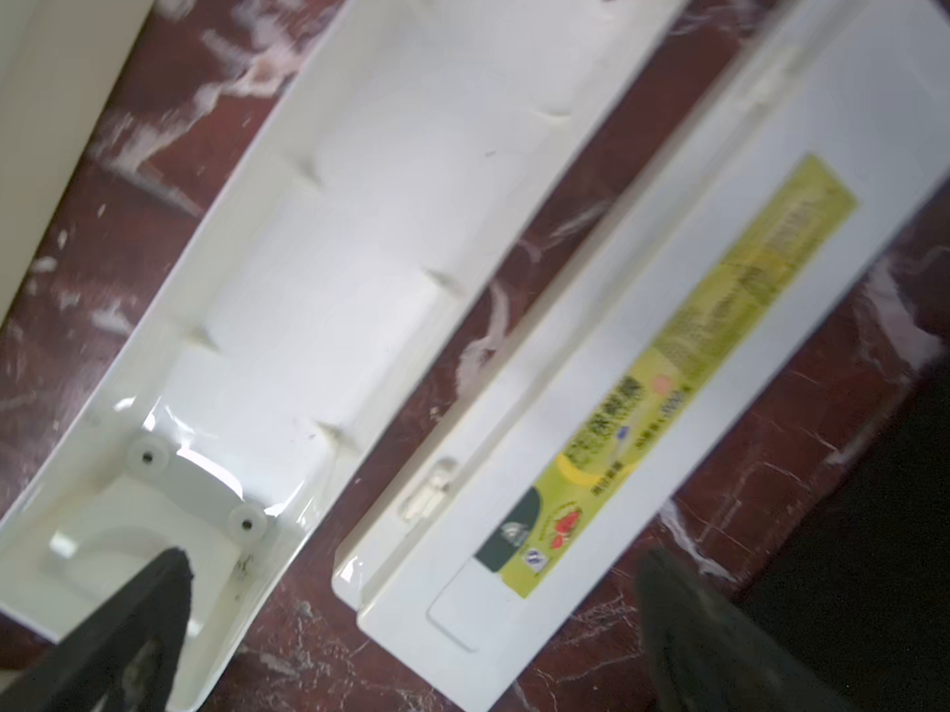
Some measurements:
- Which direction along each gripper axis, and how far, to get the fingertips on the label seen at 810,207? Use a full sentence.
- In gripper coordinates, the offset from the fingertips to the label seen at 810,207 is 165 mm to the right, 41 mm up and 125 mm forward.
